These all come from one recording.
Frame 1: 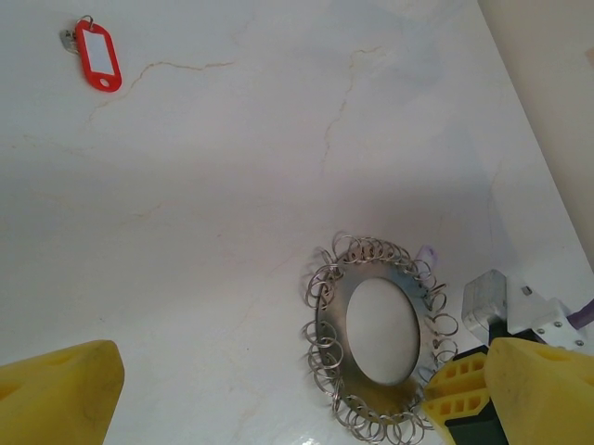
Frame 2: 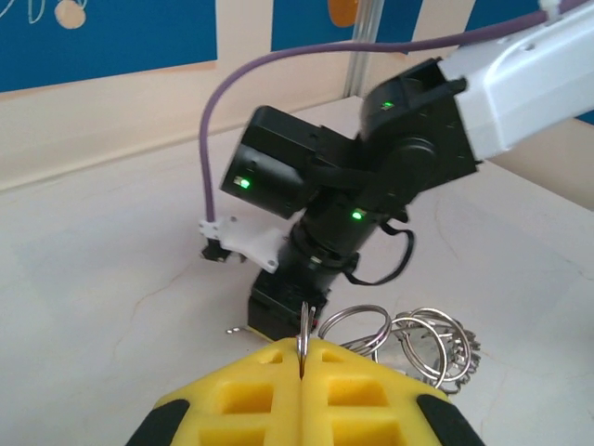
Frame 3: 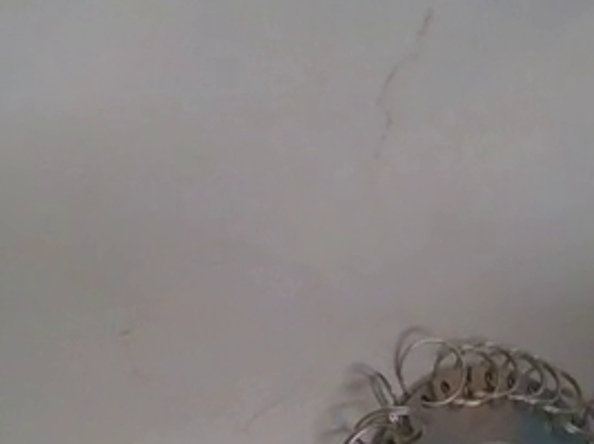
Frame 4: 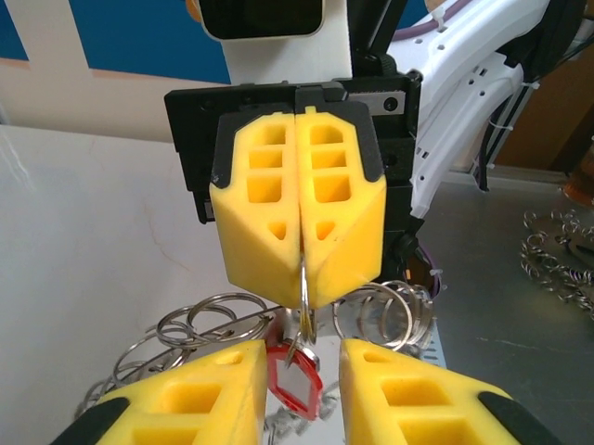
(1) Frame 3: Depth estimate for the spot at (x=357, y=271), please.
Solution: About 29.7 cm.
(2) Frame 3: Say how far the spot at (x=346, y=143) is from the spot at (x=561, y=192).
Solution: About 12.2 cm.
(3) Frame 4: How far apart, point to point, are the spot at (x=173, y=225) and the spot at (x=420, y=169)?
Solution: About 38.9 cm.
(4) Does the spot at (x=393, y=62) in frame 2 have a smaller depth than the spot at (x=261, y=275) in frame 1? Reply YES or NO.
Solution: NO.
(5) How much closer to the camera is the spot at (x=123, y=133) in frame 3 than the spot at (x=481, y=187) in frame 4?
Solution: 47.5 cm.
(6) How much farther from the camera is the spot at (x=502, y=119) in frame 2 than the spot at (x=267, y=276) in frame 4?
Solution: 10.8 cm.
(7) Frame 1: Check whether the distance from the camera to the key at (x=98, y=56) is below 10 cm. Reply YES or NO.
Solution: NO.
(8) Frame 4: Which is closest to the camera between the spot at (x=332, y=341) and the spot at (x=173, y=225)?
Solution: The spot at (x=332, y=341).
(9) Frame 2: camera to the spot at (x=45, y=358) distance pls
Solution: About 35.3 cm.
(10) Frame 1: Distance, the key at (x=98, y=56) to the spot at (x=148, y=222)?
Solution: About 11.2 cm.
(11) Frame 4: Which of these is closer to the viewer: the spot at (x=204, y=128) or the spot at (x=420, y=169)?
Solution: The spot at (x=204, y=128).
